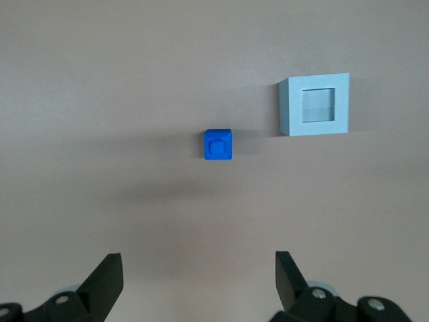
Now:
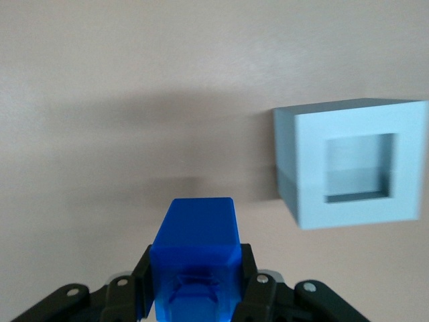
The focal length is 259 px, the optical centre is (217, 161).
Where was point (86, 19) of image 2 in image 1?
[182, 31]
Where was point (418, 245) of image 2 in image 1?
[363, 170]
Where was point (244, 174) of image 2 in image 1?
[260, 120]
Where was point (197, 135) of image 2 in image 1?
[235, 96]
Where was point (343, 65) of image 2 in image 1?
[317, 60]
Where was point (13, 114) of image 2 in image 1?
[134, 80]
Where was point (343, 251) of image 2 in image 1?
[318, 172]
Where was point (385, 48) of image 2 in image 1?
[340, 52]
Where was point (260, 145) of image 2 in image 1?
[270, 104]
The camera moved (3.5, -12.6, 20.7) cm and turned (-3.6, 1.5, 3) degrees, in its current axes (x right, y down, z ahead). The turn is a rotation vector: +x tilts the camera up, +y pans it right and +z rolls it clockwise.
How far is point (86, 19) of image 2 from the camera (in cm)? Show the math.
Same point in image 1: (182, 31)
Lens distortion: small
Corrected for the turn = (182, 31) rotated by (3.6, -1.5, -3) degrees = (166, 12)
Shift in x = 166 - 86 = 80 px
Pixels from centre = 166 - 217 = -51 px
Depth = (focal length · move right - pixels from centre · move ahead) / shift = (259 · 3.5 - (-51) · 20.7) / 80 = (906.5 - (-1055.7)) / 80 = 1962.2 / 80 = 24.5 cm
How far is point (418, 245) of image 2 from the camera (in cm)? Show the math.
Same point in image 1: (363, 170)
Lens distortion: small
Corrected for the turn = (363, 170) rotated by (3.6, -1.5, -3) degrees = (354, 146)
Shift in y = 146 - 245 = -99 px
Pixels from centre = 146 - 161 = -15 px
Depth = (focal length · move down - pixels from centre · move ahead) / shift = (259 · (-12.6) - (-15) · 20.7) / (-99) = (-3263.4 - (-310.5)) / (-99) = -2952.9 / (-99) = 29.8 cm
